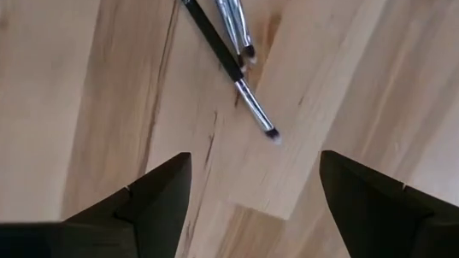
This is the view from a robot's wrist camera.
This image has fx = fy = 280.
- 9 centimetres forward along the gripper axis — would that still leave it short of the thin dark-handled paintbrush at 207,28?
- No.
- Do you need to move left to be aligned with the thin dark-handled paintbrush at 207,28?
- Yes.
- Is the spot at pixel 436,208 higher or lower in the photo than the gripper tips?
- Lower.
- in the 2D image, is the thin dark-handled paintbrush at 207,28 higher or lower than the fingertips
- Higher.
